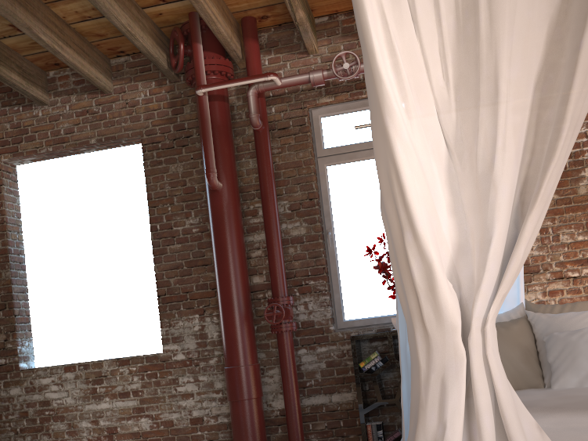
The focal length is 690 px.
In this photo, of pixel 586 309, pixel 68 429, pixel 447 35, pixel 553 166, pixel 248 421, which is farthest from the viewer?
pixel 68 429

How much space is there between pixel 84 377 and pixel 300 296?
1.95m

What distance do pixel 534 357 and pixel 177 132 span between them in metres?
3.48

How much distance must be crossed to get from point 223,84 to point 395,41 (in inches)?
135

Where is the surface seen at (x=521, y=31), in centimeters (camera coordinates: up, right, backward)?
(48, 58, -179)

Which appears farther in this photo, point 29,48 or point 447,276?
point 29,48

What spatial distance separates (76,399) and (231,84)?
2856 millimetres

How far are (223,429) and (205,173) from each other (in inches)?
79.3

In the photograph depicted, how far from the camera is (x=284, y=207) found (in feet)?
18.1

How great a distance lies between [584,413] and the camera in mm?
2493

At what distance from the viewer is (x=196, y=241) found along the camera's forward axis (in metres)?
5.64

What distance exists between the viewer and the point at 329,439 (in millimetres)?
5205

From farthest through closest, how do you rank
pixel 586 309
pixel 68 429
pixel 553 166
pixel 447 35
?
pixel 68 429
pixel 586 309
pixel 447 35
pixel 553 166

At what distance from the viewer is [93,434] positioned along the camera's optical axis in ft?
18.4

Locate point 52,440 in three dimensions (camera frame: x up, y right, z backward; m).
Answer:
(-1.83, -2.00, -5.68)

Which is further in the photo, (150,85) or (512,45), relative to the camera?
(150,85)

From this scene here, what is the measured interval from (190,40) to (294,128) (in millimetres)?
1048

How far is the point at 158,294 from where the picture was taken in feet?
18.5

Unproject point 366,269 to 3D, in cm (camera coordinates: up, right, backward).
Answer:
(-39, 57, -540)

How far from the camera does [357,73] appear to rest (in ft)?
16.5

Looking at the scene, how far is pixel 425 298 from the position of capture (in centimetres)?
175

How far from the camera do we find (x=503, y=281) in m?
1.72

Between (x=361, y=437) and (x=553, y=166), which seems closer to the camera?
(x=553, y=166)
